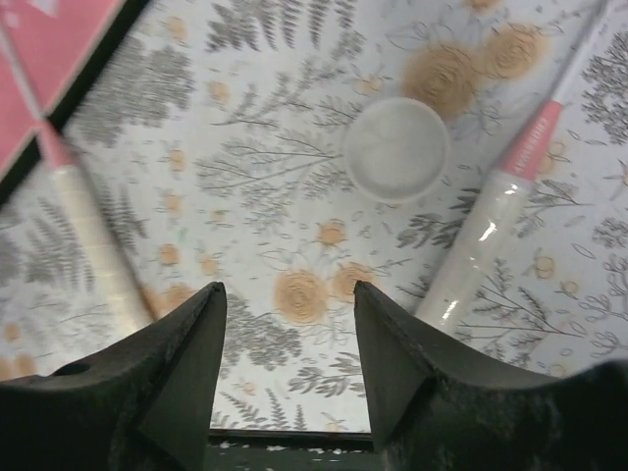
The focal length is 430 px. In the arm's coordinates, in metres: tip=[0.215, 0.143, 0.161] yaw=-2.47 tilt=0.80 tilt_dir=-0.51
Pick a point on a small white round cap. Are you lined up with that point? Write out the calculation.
Small white round cap: at (396, 148)
Going straight down, the gripper lands at: (373, 236)
Gap right in the picture ≈ 0.015 m
Gap up in the picture ≈ 0.059 m
Picture right, in the arm's axes = (cos(yaw), sin(yaw)) = (cos(-2.47), sin(-2.47)) = (-0.783, -0.622)
Picture up, in the arm's axes = (-sin(yaw), cos(yaw)) = (0.622, -0.783)
Move = gap right · picture right + gap up · picture up = 0.015 · (-0.783, -0.622) + 0.059 · (0.622, -0.783) = (0.025, -0.056) m
New position = tip + move = (0.215, 0.143) + (0.025, -0.056) = (0.240, 0.087) m
Distance to move = √(0.025² + (-0.056)²) = 0.061 m
Lined up (within 0.02 m)? 0.061 ≥ 0.02, so no
